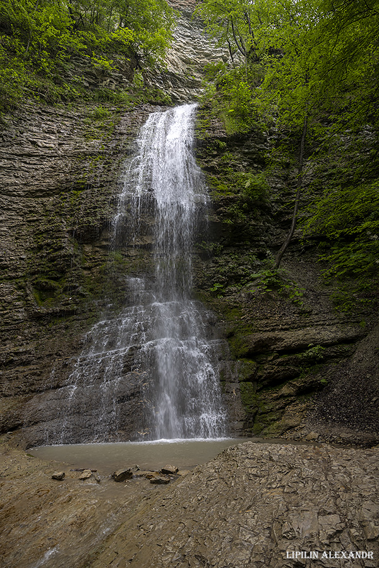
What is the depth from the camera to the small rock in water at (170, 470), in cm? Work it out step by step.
Edges: (161, 468), (178, 471)
Real size across the view ≈ 18.2 cm
Apparent size = √((178 − 161)² + (471 − 468)²) = 17 px
Focal length ≈ 280 px
Distance = focal length × real size ÷ apparent size = 280 × 18.2 ÷ 17 = 299.8 cm
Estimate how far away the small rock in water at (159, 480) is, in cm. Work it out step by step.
Edges: (149, 480), (170, 480)
Real size across the view ≈ 20.7 cm
Apparent size = 170 − 149 = 21 px
Distance = focal length × real size ÷ apparent size = 280 × 20.7 ÷ 21 = 276.0 cm
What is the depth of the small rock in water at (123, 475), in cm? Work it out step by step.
Edges: (111, 478), (132, 471)
Real size across the view ≈ 23.0 cm
Apparent size = √((132 − 111)² + (478 − 471)²) = 22 px
Distance = focal length × real size ÷ apparent size = 280 × 23.0 ÷ 22 = 292.7 cm
